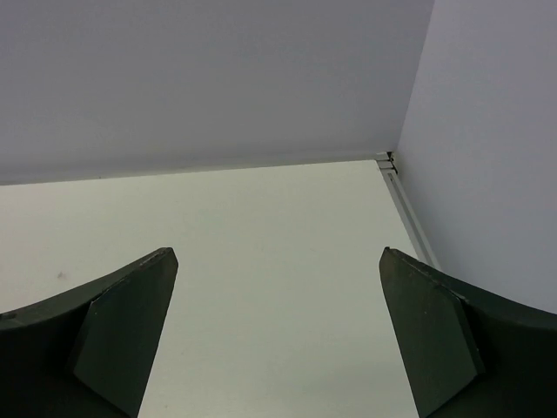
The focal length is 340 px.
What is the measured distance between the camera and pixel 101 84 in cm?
64.9

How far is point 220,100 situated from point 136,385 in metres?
0.648

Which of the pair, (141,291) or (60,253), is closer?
(141,291)

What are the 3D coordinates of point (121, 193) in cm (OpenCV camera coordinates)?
(-32.6, -2.9, 72.3)

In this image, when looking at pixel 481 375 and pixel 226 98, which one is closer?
pixel 481 375

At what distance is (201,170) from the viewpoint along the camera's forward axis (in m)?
0.791

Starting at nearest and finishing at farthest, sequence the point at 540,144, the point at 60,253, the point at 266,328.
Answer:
the point at 540,144 → the point at 266,328 → the point at 60,253

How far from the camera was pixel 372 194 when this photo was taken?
69.1cm

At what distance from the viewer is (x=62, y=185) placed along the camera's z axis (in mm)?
749

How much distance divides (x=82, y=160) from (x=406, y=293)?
832 mm

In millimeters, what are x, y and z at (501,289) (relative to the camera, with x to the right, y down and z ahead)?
(309, 112, 463)

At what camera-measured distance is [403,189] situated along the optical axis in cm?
77.0

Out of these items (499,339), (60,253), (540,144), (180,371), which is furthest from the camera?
(60,253)

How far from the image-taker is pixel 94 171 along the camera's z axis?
31.42 inches

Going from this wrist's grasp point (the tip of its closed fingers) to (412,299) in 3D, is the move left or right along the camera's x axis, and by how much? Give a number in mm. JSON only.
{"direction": "right", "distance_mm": 44}

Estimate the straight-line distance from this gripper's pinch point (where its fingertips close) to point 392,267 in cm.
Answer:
4.8

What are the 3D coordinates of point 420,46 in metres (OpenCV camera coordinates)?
(0.273, -0.302, 0.637)

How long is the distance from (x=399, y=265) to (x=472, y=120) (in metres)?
0.478

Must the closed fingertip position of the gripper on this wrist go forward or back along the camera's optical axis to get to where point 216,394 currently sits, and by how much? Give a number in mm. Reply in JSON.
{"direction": "forward", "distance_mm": 293}

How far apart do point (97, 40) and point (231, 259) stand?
0.446 meters

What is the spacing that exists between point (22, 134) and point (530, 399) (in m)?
0.898

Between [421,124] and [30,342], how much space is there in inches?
28.10

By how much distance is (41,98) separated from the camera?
0.662m

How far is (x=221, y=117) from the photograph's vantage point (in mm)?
723

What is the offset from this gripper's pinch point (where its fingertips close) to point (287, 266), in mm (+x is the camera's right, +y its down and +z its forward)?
(20, 78, 430)

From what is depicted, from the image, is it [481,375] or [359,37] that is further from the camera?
[359,37]

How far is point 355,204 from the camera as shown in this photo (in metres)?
0.675
